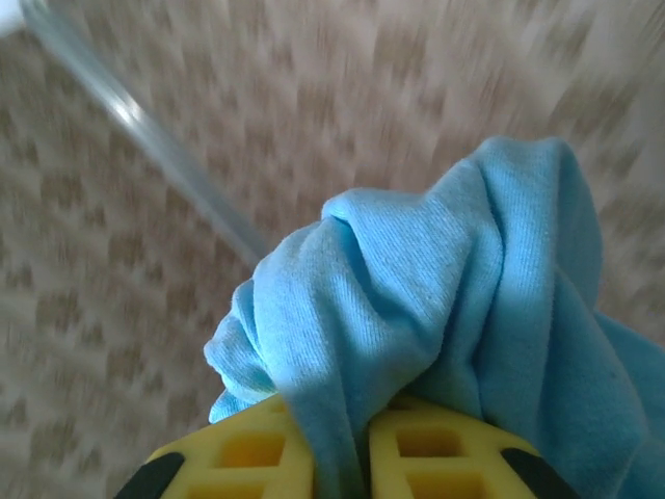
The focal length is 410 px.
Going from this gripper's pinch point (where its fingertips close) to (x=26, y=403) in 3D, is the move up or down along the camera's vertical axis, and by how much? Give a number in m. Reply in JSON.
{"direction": "down", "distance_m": 0.191}

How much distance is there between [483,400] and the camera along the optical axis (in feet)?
0.255

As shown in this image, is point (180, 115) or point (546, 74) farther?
point (180, 115)

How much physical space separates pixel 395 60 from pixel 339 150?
161 millimetres

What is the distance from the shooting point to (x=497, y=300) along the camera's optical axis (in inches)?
3.06

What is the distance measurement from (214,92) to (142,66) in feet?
0.490

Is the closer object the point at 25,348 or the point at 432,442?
the point at 432,442

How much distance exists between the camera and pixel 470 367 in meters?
0.079

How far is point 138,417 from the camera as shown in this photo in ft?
2.236

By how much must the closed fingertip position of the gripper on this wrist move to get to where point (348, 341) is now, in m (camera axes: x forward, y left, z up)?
(-0.023, -0.001, 0.020)

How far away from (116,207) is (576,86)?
69.6 cm

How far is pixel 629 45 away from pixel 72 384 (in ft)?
2.666

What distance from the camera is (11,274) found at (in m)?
0.597

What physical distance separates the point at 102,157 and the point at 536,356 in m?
0.787

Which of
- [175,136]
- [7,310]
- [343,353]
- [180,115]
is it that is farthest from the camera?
[175,136]

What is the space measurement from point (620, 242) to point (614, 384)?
470 millimetres

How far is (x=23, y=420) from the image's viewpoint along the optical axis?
1.912ft

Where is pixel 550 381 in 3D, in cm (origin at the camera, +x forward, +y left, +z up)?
(8.3, -4.5, -2.7)

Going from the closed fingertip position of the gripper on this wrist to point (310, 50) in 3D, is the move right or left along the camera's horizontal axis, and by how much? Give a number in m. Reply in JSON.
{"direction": "left", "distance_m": 0.032}

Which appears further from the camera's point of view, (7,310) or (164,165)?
(164,165)

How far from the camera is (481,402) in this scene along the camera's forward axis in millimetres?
78

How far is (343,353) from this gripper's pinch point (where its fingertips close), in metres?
0.030

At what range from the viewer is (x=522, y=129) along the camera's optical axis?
426 mm

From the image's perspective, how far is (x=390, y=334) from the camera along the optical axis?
0.069 metres

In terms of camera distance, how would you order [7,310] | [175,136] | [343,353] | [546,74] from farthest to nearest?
[175,136] > [7,310] > [546,74] > [343,353]

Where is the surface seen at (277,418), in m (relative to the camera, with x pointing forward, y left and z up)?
(0.074, 0.011, -0.031)

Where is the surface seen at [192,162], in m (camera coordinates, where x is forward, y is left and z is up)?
(0.786, 0.277, 0.168)
